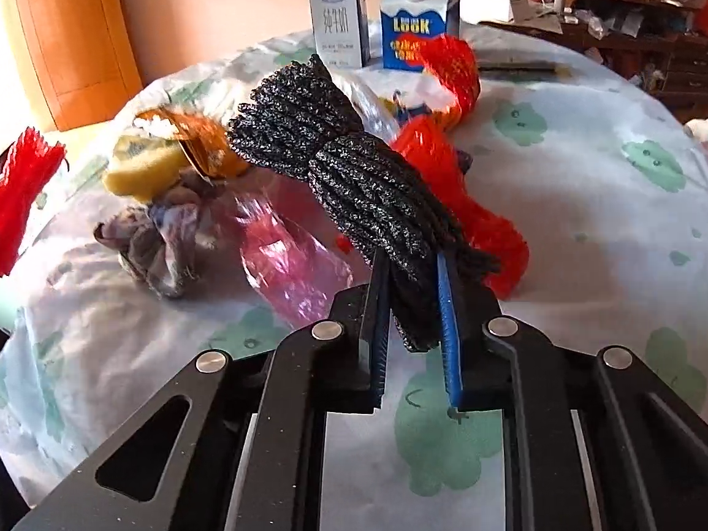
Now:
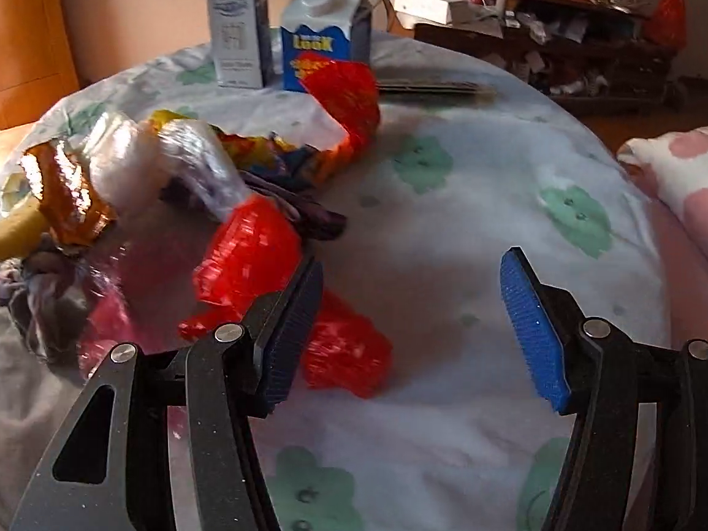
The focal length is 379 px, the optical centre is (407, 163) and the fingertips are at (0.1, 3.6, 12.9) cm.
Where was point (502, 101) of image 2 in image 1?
[579, 76]
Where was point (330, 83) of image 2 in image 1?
[440, 54]
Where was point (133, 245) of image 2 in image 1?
[277, 180]
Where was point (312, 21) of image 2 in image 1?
[411, 6]
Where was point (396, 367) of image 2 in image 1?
[528, 274]
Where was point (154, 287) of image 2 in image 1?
[302, 216]
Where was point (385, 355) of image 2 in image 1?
[527, 252]
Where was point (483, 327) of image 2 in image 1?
[593, 242]
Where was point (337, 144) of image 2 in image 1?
[448, 106]
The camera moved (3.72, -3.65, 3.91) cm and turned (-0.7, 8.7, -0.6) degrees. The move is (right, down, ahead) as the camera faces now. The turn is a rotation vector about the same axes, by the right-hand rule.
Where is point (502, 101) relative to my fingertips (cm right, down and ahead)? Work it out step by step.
Match in image 1: (579, 76)
Lens distortion: too large to triangulate
Estimated depth ≈ 35.7 cm
Right of the camera ≈ 9.3 cm
Down from the camera ≈ -6.0 cm
Offset = (right, down, depth) - fingertips = (9.3, -6.0, 35.7) - (0.1, 3.6, 12.9) = (9.2, -9.6, 22.8) cm
Would closing now pinch that exact spot? no
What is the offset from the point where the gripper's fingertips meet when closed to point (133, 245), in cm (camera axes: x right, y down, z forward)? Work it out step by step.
Match in image 1: (277, 180)
Lens distortion: too large to triangulate
Estimated depth ≈ 15.5 cm
Right of the camera ≈ -14.2 cm
Down from the camera ≈ 4.3 cm
Offset = (right, down, depth) - fingertips = (-14.2, 4.3, 15.5) - (0.1, 3.6, 12.9) = (-14.3, 0.7, 2.6) cm
Would closing now pinch that exact spot? no
